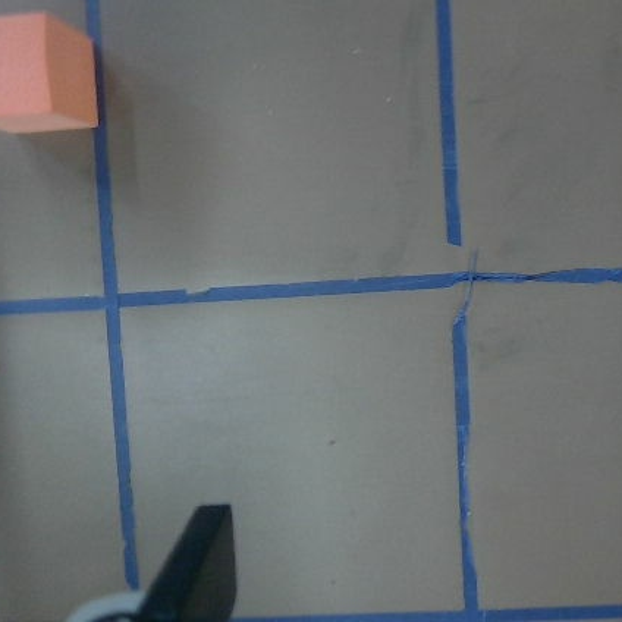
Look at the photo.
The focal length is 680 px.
Query: Along the line the hand is pointing, how far ahead of the fingertips does the orange block lie?
Result: Approx. 27.2 cm.
Query: Before approaching the orange block, how far must I move horizontally and vertically to be lined up?
Result: Left 23.6 cm; up 15.5 cm.
